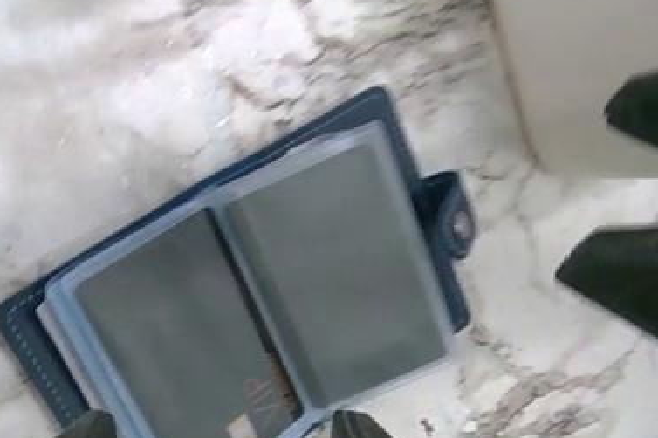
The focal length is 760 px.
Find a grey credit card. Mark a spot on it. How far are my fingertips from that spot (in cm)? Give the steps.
Where the fingertips would meet: at (227, 427), depth ≈ 14.9 cm
Grey credit card: at (166, 304), depth ≈ 24.0 cm
Ahead = object depth - fingertip depth = 24.0 - 14.9 = 9.1 cm
Right of the fingertips ≈ -2.4 cm
Down from the fingertips ≈ -2.7 cm
Straight-line distance = √(ahead² + right² + down²) = √(9.1² + (-2.4)² + (-2.7)²) = 9.8 cm
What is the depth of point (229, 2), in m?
0.252
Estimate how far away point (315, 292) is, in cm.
26.2
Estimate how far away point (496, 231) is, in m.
0.330
